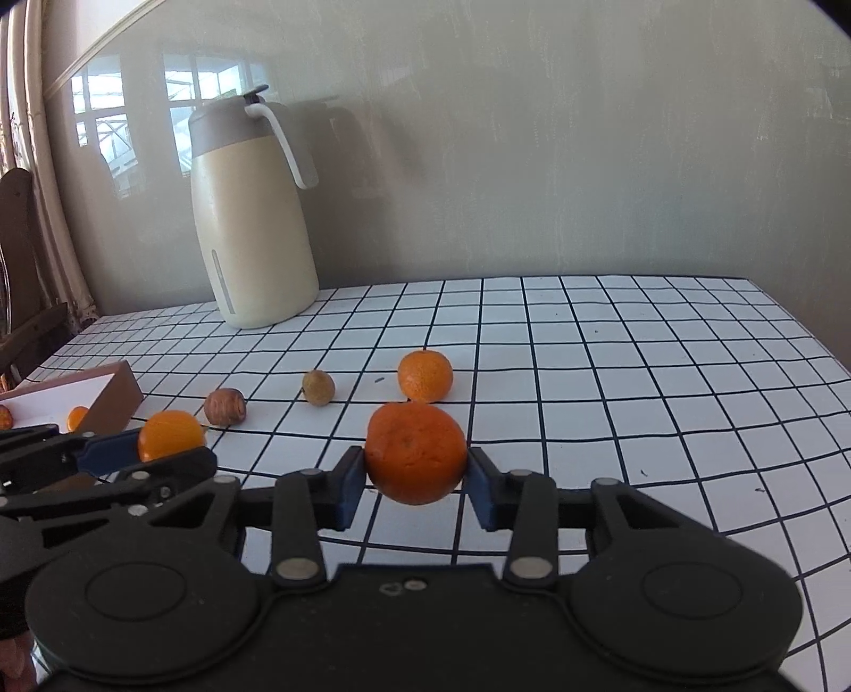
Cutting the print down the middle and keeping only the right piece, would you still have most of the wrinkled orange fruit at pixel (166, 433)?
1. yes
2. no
2
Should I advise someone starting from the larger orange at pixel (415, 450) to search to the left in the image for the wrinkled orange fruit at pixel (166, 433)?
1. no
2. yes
2
